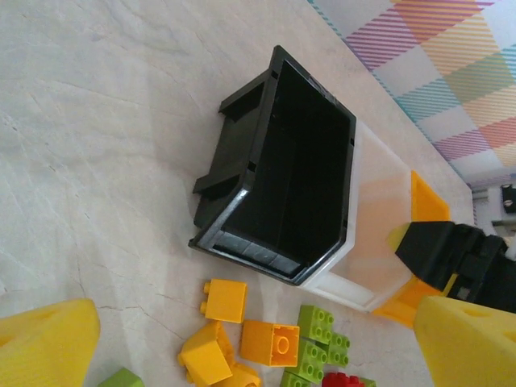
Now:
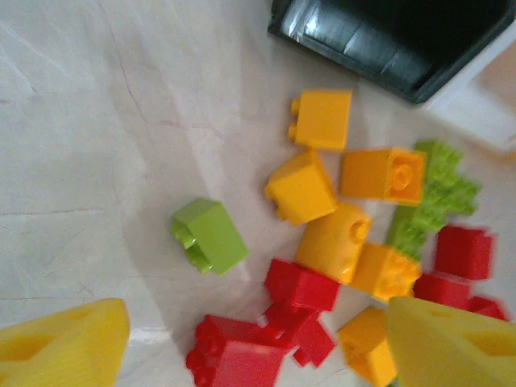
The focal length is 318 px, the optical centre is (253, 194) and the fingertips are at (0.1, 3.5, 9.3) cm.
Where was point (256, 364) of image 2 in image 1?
out of view
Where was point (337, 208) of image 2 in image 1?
[233, 373]
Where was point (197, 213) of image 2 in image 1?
[119, 385]
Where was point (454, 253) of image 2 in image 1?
out of view
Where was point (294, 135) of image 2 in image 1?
[204, 312]
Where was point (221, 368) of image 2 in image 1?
out of view
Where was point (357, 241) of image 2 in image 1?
out of view
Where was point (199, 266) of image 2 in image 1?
out of view
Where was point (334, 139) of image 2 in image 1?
[233, 316]
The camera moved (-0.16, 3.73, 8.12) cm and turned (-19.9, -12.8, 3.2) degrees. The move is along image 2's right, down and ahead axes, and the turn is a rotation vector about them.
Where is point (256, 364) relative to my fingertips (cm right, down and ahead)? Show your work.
Match in image 1: out of view, so can't triangulate
Depth ≈ 16.4 cm
Right of the camera = (x − centre x) × depth ÷ focal length = (256 − 253) × 16.4 ÷ 318 = 0.2 cm
Down from the camera = (y − centre y) × depth ÷ focal length = (364 − 194) × 16.4 ÷ 318 = 8.8 cm
From the fingertips = (right, down, depth) − fingertips = (0.2, 8.8, 16.4) − (0.1, 3.5, 9.3) = (0.1, 5.3, 7.1) cm
Between the fingers? no
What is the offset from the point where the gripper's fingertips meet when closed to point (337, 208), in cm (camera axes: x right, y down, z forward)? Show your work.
Match in image 1: (233, 373)
Lens distortion: small, but the shift is too small to rely on once the turn is undone
Depth ≈ 19.4 cm
Right of the camera = (x − centre x) × depth ÷ focal length = (337 − 253) × 19.4 ÷ 318 = 5.1 cm
Down from the camera = (y − centre y) × depth ÷ focal length = (208 − 194) × 19.4 ÷ 318 = 0.9 cm
From the fingertips = (right, down, depth) − fingertips = (5.1, 0.9, 19.4) − (0.1, 3.5, 9.3) = (5.0, -2.6, 10.1) cm
Between the fingers? no
